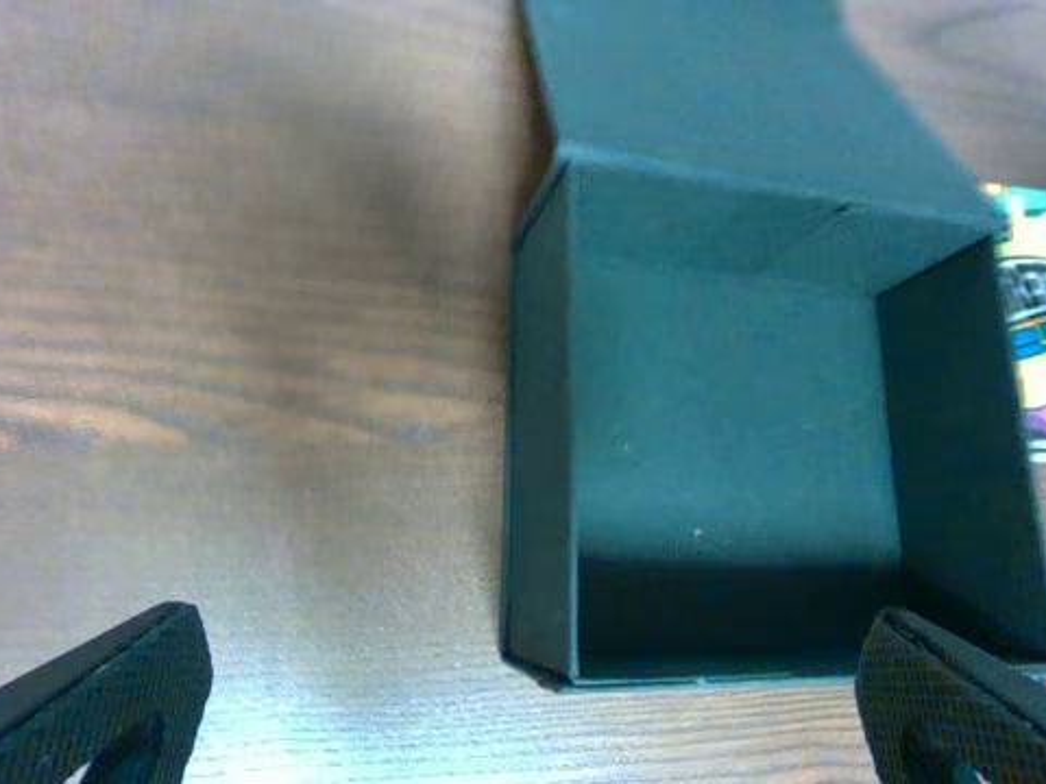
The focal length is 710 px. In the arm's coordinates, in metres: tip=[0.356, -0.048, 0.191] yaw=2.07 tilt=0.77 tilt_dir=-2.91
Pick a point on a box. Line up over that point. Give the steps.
Box: pixel (768, 482)
Spot straight below the gripper: (393, 613)
Gap right in the picture ≈ 0.169 m
Gap up in the picture ≈ 0.061 m
Picture right, in the arm's axes = (cos(yaw), sin(yaw)) = (cos(2.07), sin(2.07)) = (-0.479, 0.878)
Picture up, in the arm's axes = (-sin(yaw), cos(yaw)) = (-0.878, -0.479)
Move = gap right × picture right + gap up × picture up = 0.169 × (-0.479, 0.878) + 0.061 × (-0.878, -0.479) = (-0.135, 0.119) m
Goal = tip + move = (0.356, -0.048) + (-0.135, 0.119) = (0.221, 0.071) m
Length of the move = √((-0.135)² + 0.119²) = 0.180 m
Lined up to begin with (within 0.02 m)? 0.180 ≥ 0.02, so no
